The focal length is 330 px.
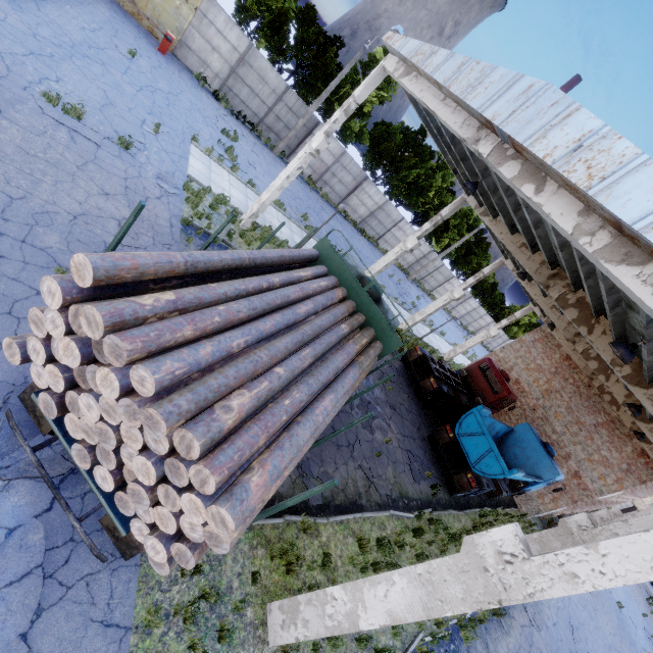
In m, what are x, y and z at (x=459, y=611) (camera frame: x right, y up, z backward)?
(1.72, -3.67, -4.21)

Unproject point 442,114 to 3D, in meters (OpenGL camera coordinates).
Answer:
(2.78, 5.08, -7.84)

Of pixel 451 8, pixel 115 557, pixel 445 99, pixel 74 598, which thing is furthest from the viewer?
pixel 451 8

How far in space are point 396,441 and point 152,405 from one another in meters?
12.2

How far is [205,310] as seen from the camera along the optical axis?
13.4 feet

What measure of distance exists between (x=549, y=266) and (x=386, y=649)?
39.4 feet

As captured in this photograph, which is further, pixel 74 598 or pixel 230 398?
pixel 74 598

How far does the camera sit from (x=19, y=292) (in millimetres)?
5980

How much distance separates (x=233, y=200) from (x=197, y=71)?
1202cm

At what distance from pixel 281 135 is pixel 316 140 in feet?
46.5

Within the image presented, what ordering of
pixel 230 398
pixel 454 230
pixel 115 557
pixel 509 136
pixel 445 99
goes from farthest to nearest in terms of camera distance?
1. pixel 454 230
2. pixel 445 99
3. pixel 509 136
4. pixel 115 557
5. pixel 230 398

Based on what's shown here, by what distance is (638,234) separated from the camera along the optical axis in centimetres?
410

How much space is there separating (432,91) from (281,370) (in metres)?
8.44

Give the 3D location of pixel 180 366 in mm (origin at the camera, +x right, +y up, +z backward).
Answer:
(-1497, -412, -3338)

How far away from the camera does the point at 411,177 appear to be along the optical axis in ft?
108

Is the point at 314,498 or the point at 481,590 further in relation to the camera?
the point at 314,498

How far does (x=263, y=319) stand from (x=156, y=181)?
9.19 meters

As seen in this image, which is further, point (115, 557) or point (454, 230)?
point (454, 230)

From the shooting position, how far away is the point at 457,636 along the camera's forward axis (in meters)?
9.73

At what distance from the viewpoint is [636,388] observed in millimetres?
9023

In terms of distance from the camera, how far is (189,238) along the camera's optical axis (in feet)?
34.0

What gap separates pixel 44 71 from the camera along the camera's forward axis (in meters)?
9.85

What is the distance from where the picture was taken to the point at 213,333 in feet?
13.7
